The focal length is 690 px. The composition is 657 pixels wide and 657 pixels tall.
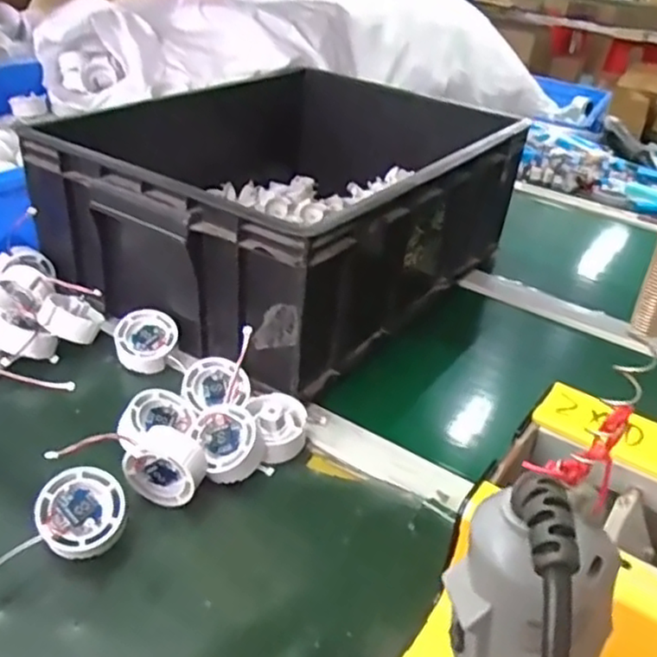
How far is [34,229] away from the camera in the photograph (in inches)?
27.13

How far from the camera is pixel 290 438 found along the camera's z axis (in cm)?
54.1

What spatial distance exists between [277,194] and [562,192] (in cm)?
52.9

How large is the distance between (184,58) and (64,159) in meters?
0.445

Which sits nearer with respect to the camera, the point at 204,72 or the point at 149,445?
the point at 149,445

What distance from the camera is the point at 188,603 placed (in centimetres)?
43.5

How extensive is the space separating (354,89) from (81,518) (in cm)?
67.3

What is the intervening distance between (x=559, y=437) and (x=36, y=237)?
1.813 feet

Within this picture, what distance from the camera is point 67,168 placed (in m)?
0.624

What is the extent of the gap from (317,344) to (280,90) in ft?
1.693

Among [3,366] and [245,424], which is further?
[3,366]

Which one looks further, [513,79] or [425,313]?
[513,79]

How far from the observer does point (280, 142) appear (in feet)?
3.356

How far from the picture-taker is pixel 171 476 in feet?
1.581

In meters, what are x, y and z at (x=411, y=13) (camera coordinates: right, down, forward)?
(0.129, -0.492, 1.073)

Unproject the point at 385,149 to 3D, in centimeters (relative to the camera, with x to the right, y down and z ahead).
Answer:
(7.6, -24.1, 92.6)

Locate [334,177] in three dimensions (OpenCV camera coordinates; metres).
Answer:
(0.010, -0.222, 1.011)

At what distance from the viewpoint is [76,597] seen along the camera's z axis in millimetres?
431

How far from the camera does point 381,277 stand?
2.141 ft

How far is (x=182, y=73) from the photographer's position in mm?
990

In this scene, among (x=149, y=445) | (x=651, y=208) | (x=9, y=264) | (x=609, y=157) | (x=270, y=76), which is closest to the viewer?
(x=149, y=445)

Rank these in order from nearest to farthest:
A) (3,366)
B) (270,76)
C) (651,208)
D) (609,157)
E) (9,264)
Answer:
(3,366)
(9,264)
(270,76)
(651,208)
(609,157)

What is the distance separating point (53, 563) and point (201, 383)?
17.7 cm
